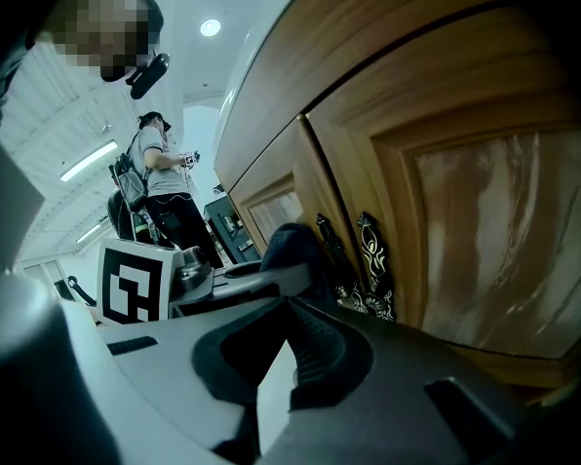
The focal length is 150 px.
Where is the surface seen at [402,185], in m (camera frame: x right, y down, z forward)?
(0.062, -0.026, 0.068)

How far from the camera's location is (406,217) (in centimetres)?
7.5

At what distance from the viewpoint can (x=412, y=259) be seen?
3.32 inches

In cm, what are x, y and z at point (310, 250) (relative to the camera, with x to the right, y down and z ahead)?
(2.1, 1.8, 15.1)

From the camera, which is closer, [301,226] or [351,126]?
[351,126]

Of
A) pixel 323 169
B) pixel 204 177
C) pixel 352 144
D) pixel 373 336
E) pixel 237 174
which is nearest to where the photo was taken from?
pixel 373 336

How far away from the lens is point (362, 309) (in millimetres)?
148

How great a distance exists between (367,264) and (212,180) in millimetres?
3463

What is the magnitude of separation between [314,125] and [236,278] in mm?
137

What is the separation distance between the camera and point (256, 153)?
0.154m

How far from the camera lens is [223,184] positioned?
1.000 feet

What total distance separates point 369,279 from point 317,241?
2.52 inches

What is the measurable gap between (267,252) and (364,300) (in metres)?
0.113

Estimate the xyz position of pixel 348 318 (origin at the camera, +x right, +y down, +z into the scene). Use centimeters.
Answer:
(3.3, 4.9, 7.4)

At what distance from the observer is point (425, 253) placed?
2.99 inches

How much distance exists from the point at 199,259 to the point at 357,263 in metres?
0.153

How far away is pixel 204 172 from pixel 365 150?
3505mm

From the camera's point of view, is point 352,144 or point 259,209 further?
point 259,209

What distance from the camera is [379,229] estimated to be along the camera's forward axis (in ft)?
0.305

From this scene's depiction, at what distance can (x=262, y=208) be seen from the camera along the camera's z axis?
23.7 centimetres

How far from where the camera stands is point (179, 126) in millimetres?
2064

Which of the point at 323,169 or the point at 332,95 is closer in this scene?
the point at 332,95

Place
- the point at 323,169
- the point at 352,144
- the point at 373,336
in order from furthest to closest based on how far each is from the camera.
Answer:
the point at 323,169
the point at 352,144
the point at 373,336
